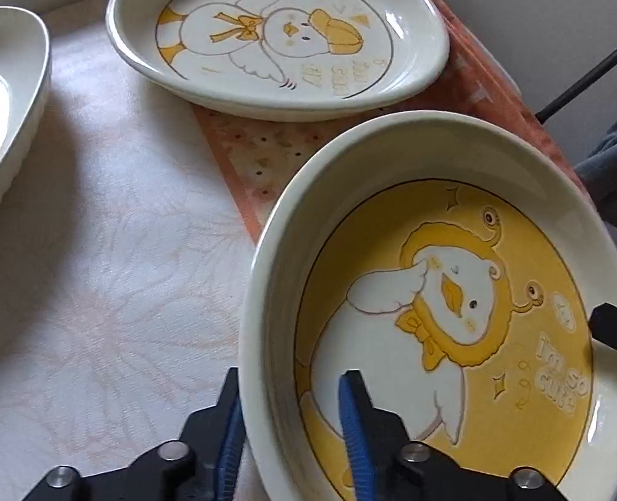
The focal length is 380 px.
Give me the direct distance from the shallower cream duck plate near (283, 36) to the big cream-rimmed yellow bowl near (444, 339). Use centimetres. roughly 16.9 cm
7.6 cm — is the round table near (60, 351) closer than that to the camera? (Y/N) N
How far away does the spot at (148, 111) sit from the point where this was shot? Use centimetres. It's 15.5 cm away.
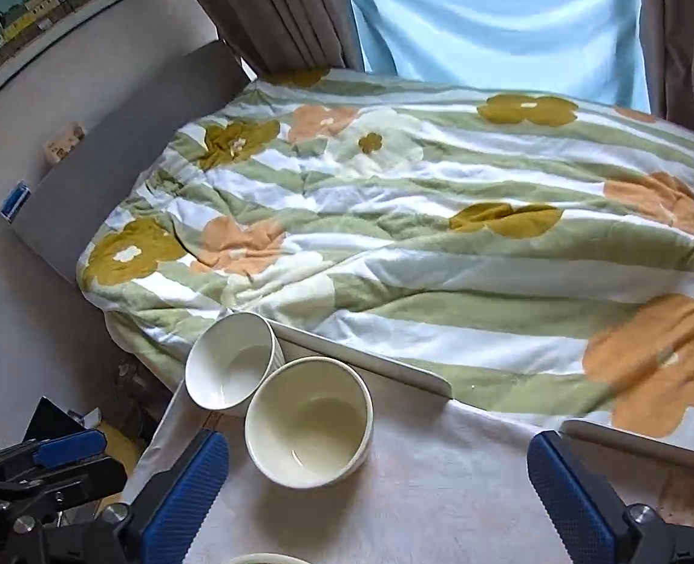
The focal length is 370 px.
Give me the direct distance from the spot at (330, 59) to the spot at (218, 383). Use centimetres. roughly 133.3 cm
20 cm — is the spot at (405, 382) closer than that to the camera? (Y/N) N
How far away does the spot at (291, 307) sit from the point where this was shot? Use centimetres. It's 65.2 cm away.
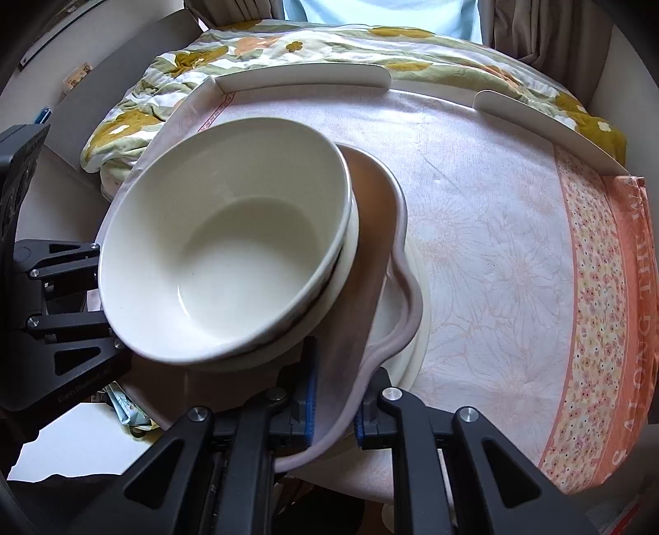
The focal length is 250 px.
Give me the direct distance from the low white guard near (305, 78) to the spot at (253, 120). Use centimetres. roughly 24.1 cm
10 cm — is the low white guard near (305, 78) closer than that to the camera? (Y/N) N
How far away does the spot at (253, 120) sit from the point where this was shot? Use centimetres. It's 10.0 cm away.
